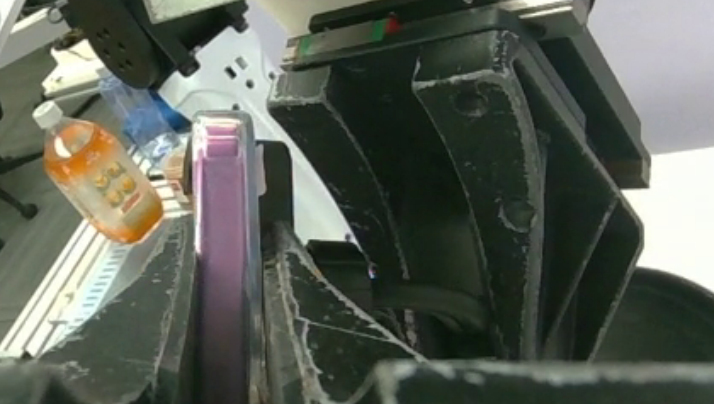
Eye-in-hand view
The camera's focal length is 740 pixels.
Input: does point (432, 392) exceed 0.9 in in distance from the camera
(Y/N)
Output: Y
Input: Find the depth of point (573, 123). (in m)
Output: approx. 0.190 m
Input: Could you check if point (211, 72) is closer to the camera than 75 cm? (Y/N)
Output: Y
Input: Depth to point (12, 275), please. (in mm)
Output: approx. 2418 mm
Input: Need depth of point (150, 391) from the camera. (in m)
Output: approx. 0.066 m
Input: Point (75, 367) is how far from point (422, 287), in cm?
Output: approx. 14.4 cm
